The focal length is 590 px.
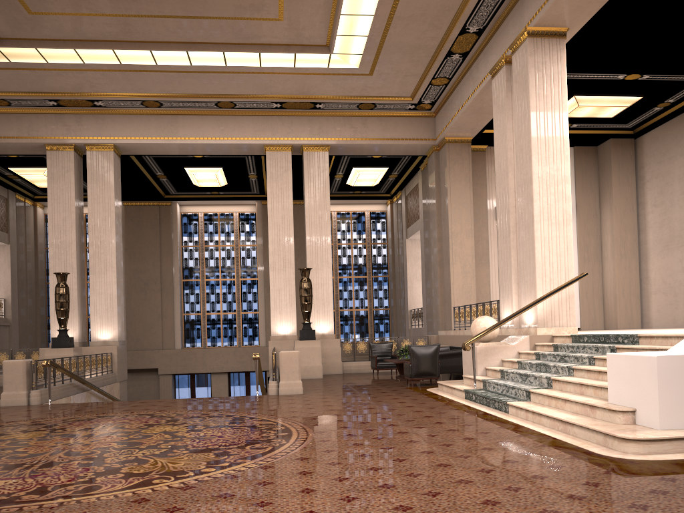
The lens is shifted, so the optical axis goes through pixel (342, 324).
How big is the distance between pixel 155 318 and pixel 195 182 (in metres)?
5.56

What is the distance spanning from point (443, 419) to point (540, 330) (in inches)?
149

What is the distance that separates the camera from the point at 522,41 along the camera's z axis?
10502mm

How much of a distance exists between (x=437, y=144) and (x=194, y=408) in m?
11.0

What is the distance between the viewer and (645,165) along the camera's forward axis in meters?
16.3

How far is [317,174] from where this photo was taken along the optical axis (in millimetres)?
16359

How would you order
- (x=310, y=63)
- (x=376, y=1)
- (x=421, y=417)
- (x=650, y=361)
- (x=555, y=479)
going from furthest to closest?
(x=310, y=63) → (x=376, y=1) → (x=421, y=417) → (x=650, y=361) → (x=555, y=479)

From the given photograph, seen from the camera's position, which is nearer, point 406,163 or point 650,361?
point 650,361

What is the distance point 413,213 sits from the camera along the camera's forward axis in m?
20.4

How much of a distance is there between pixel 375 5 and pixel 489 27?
2.51 meters

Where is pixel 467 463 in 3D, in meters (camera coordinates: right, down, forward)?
(1.03, 1.15, 4.85)

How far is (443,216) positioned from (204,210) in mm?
10730

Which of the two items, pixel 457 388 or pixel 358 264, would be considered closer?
pixel 457 388

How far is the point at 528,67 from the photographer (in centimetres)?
1033

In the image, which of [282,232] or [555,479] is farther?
[282,232]

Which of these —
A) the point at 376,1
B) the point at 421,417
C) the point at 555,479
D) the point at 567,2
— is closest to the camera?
the point at 555,479

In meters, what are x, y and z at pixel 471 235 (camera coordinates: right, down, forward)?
(3.53, -2.42, 16.07)

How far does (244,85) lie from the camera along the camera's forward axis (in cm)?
1459

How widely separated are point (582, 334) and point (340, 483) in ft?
21.5

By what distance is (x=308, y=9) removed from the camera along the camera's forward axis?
11.5 metres

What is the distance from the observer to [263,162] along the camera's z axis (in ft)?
59.9

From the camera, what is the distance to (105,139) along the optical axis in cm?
1561

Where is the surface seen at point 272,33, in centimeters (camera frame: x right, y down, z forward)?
(-147, -610, 1236)
